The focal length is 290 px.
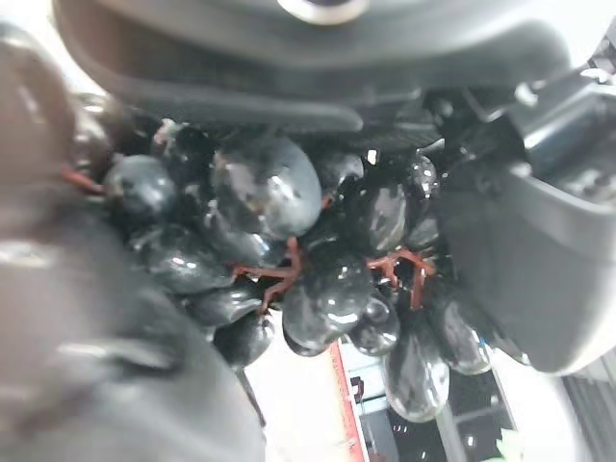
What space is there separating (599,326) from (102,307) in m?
0.104

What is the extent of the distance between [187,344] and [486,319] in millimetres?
77

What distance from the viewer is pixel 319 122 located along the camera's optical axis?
0.061m

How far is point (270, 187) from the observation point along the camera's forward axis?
6.8 cm

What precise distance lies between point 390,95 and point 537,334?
0.065 metres

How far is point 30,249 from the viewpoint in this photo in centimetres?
6.1

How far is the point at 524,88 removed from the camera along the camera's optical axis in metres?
0.055

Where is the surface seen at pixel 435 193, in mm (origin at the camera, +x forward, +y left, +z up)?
(80, -30, 12)

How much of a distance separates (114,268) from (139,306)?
11 mm

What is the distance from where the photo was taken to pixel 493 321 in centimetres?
7.8

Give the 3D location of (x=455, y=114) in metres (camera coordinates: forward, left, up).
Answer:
(0.061, -0.027, 0.026)

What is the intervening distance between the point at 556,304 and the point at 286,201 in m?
0.064

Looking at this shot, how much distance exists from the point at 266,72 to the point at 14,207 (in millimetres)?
62

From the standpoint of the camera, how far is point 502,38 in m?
0.047

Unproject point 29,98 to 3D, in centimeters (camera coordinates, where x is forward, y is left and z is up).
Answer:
(6.6, 6.7, 3.2)

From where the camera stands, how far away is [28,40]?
2.56 inches

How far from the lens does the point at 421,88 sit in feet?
0.181

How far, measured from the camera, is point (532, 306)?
0.223 ft
